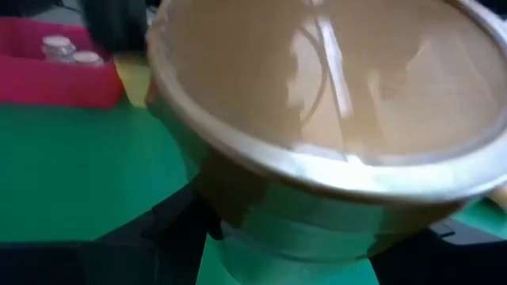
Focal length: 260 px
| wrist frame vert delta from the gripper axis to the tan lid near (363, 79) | Up 47mm |
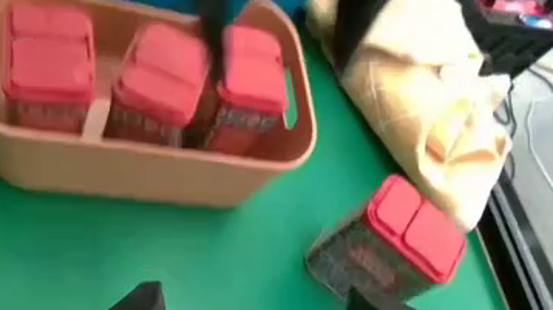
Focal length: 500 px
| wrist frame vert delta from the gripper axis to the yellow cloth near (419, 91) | Up 9mm |
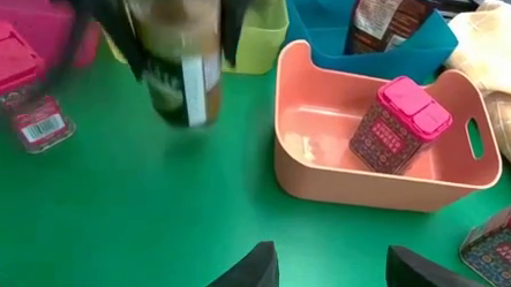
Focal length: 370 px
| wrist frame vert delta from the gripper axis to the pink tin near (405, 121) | Up 1mm |
